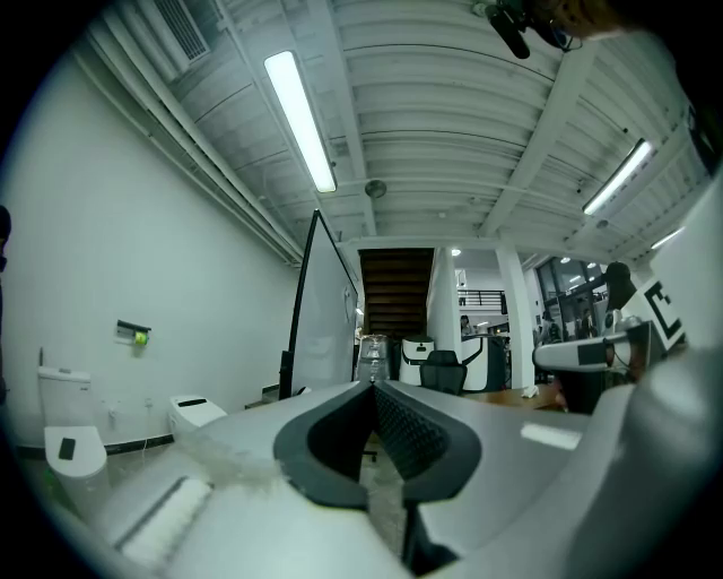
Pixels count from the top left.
distance from camera to the point at 278,301: 8.8 feet
lens-to-point at 515,371 distance: 5.4 feet
camera range to the point at 341,317: 3.7 feet
range to the point at 401,239: 7.5 feet
